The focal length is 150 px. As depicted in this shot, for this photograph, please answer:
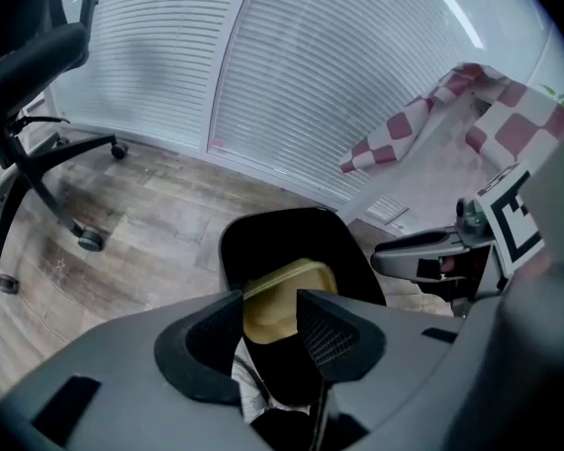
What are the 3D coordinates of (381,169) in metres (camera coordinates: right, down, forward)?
(0.326, -0.178, 0.421)

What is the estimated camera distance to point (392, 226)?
886 millimetres

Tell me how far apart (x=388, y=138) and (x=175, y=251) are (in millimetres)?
684

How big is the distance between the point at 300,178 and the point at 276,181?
109mm

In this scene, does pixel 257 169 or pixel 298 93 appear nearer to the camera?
pixel 298 93

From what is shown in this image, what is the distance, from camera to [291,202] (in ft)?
2.097

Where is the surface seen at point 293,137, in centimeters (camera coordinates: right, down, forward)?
(4.6, -32.5, 50.2)

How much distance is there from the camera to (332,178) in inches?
25.56

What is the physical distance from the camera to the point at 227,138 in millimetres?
499

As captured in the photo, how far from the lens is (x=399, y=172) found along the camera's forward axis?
1.295 feet

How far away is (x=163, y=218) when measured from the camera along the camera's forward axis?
14.56 inches

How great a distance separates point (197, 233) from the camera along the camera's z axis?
15.75 inches

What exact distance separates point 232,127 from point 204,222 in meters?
0.358

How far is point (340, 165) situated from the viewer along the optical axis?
1.606 ft

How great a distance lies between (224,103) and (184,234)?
0.449 meters

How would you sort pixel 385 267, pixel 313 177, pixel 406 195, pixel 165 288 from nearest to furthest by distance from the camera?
pixel 385 267 → pixel 165 288 → pixel 406 195 → pixel 313 177

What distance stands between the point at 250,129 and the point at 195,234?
16.25 inches

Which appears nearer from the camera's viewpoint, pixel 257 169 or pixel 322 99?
pixel 322 99

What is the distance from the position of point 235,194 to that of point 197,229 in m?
0.196

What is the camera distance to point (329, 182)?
668 millimetres

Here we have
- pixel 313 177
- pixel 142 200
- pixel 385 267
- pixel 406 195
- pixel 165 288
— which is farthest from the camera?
pixel 313 177

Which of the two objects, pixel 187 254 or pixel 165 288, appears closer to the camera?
pixel 165 288

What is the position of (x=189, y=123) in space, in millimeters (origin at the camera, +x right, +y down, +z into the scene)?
(-339, -379, 422)
